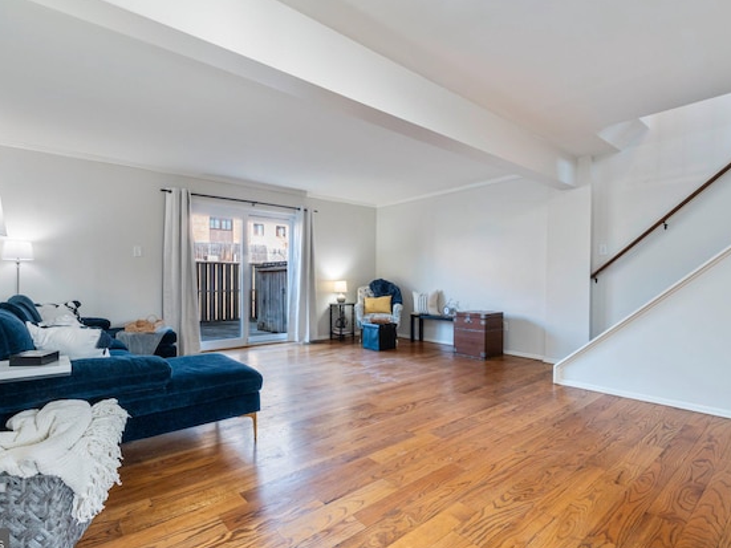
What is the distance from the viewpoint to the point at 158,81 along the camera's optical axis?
261 cm

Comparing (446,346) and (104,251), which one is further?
(446,346)

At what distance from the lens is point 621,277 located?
4.54 meters

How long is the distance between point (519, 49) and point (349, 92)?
114 centimetres

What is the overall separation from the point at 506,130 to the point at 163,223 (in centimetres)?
425

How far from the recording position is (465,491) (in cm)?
197

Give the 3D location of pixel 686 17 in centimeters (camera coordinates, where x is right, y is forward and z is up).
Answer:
(179, 222, 144)

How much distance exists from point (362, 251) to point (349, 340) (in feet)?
5.65

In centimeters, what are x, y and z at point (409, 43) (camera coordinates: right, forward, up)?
(27, 235, 144)

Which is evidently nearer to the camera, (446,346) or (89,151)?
(89,151)

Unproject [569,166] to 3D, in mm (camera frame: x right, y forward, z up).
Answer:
(2385, 4567, 1263)

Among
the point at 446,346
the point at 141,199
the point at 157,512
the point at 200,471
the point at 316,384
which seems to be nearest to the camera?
the point at 157,512

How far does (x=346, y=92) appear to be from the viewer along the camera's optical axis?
7.45ft

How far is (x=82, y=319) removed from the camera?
3.95 m

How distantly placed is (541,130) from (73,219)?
5.22 m

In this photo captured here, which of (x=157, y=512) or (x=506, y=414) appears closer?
(x=157, y=512)

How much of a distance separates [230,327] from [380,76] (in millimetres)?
4844

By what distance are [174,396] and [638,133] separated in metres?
5.28

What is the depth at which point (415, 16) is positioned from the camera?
6.91ft

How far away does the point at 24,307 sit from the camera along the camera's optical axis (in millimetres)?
2946

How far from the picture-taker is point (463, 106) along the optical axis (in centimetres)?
313

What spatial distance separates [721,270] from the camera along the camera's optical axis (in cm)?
324

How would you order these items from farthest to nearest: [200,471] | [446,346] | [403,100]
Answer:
[446,346] → [403,100] → [200,471]
